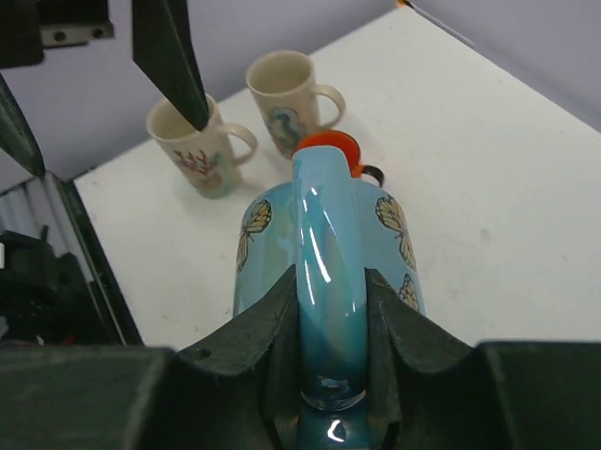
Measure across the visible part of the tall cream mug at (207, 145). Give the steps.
Actual size ≈ 15.1 cm
Edge pixels: (163, 101), (241, 179)
Size in pixels = √((241 - 163)² + (179 - 101)²) = 110 px
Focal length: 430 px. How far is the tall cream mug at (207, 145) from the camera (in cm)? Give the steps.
Depth = focal length · actual size / size in pixels = 430 · 15.1 / 110 = 59.0 cm
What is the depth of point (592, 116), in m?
0.66
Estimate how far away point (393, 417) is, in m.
0.07
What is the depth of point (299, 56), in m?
0.58
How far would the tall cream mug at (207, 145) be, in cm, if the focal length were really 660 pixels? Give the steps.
Depth = focal length · actual size / size in pixels = 660 · 15.1 / 110 = 90.6 cm
